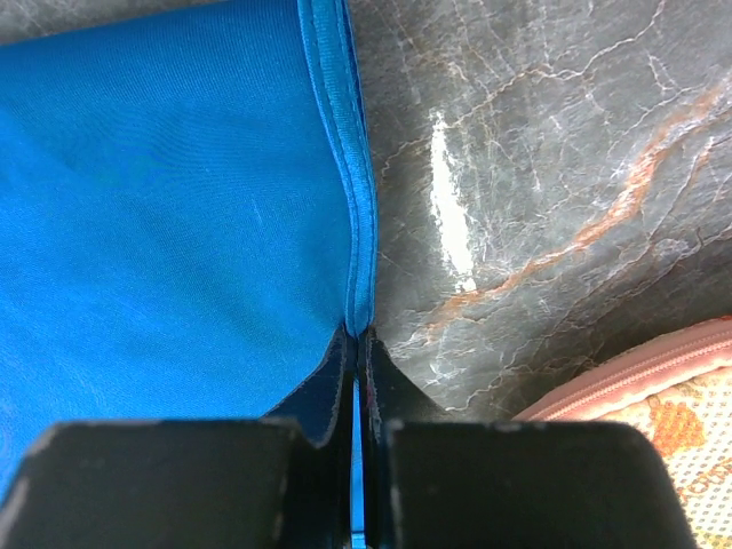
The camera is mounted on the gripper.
[INFO] the spot at pixel [135, 213] camera distance: 127 mm
[INFO] estimated 3D distance, the spot at pixel [487, 146] to the spot at pixel [486, 98]: 12 mm
[INFO] camera range to the spot at pixel [487, 146]: 119 mm
[INFO] camera proximity the spot at pixel [486, 98] vs the spot at pixel [289, 383]: the spot at pixel [486, 98]
[INFO] the spot at pixel [308, 342] depth estimate: 150 mm
[INFO] depth of the spot at pixel [373, 39]: 106 mm
[INFO] dist the spot at pixel [308, 342] to the spot at pixel [135, 213]: 66 mm
